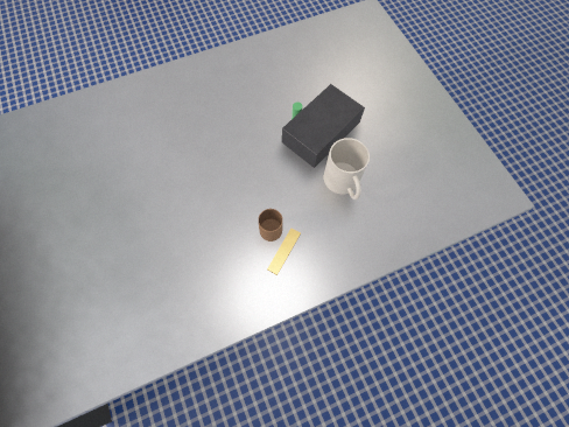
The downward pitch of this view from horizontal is 69 degrees.
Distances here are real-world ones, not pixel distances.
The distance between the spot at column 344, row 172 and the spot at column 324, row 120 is 16.2 cm.
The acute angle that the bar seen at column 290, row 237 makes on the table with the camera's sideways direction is 61 degrees.
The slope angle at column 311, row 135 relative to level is 0 degrees.
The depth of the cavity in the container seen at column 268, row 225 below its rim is 5.7 cm.
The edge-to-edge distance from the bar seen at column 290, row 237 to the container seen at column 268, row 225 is 1.2 cm.
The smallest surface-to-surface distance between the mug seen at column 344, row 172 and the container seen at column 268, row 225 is 14.0 cm.
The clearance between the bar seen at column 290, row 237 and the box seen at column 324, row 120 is 16.1 cm.
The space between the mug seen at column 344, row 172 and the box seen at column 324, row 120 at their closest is 2.1 cm.
